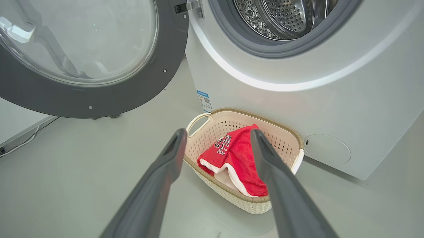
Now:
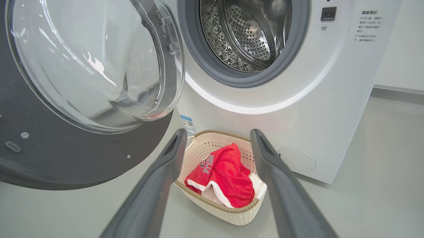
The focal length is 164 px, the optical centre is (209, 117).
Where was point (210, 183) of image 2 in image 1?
[225, 165]
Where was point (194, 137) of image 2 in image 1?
[211, 114]
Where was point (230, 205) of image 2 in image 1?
[245, 192]
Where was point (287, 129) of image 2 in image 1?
[322, 112]
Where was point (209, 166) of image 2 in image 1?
[225, 147]
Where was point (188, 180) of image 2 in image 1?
[201, 160]
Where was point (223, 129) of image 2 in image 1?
[243, 108]
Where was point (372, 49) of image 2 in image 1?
out of view
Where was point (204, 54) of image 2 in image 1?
[230, 15]
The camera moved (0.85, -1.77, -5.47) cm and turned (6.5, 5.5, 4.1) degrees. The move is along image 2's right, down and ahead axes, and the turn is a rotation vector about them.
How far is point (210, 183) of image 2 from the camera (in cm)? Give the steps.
Match in image 1: (225, 165)
Lens distortion: small
With the camera's turn undone = (225, 165) rotated by (-6.5, -5.5, -4.1) degrees = (214, 185)
Shift in x = 214 - 210 = 4 px, too small to triangulate
Estimated depth ≈ 42.8 cm
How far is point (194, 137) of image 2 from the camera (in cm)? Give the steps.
Match in image 1: (211, 114)
Lens distortion: small
With the camera's turn undone = (211, 114) rotated by (-6.5, -5.5, -4.1) degrees = (196, 133)
Shift in y = 133 - 137 = -4 px, too small to triangulate
Estimated depth ≈ 55.9 cm
